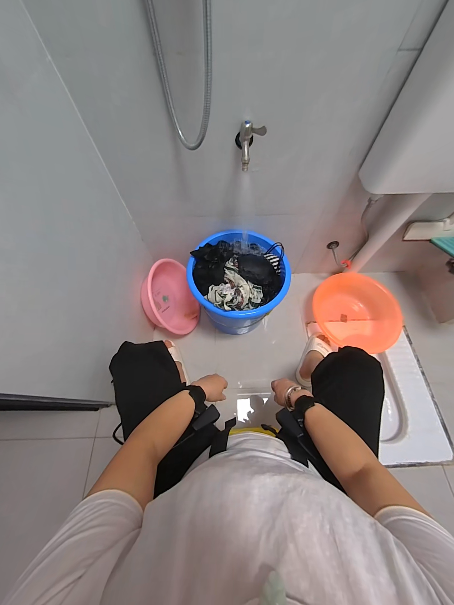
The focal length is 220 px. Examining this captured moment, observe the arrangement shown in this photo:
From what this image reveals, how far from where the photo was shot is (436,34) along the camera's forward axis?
0.393 m

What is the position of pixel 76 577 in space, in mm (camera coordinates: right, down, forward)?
(-106, 195, 158)

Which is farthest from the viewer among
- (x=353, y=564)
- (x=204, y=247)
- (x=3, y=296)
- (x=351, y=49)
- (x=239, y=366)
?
(x=239, y=366)

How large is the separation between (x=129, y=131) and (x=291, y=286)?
826 millimetres

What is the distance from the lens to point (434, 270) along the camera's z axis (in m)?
1.002

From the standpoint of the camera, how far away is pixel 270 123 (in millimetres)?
543

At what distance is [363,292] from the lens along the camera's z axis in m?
0.952

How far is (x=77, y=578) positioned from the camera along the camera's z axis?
157 mm

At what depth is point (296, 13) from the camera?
0.404m

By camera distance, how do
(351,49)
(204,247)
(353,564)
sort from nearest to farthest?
1. (353,564)
2. (351,49)
3. (204,247)

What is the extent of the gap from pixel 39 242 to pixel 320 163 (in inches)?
27.74

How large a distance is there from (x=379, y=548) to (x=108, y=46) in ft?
2.653

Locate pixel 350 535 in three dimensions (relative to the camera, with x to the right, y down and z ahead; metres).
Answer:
(0.106, 0.200, 0.191)

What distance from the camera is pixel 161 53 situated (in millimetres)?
422

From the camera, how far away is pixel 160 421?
0.383 m

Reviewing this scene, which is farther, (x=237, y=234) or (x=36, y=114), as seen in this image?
(x=237, y=234)

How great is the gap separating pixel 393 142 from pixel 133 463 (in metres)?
0.799

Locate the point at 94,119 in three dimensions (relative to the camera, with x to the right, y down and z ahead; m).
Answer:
(-0.309, -0.427, 0.521)

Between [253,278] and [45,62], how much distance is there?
628 millimetres

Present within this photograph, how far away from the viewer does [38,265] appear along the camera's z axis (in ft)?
1.277

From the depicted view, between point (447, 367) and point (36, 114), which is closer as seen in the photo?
point (36, 114)

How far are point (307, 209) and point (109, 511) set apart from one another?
2.873 ft

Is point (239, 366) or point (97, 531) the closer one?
point (97, 531)
